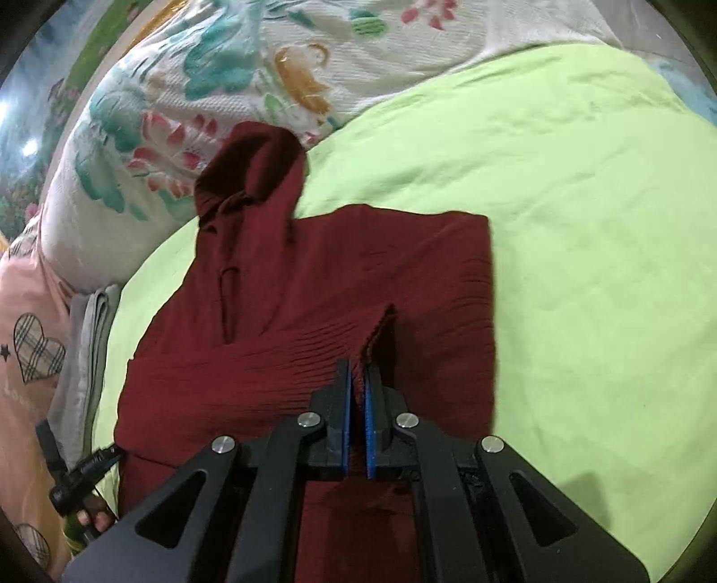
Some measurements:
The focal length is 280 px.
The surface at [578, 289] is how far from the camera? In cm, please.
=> 11 centimetres
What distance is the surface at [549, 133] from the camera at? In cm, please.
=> 17 centimetres
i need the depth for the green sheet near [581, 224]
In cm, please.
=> 13 centimetres
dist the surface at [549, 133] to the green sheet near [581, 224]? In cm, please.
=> 12 centimetres
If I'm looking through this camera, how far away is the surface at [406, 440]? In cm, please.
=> 7 centimetres
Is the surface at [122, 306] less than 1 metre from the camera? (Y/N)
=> Y
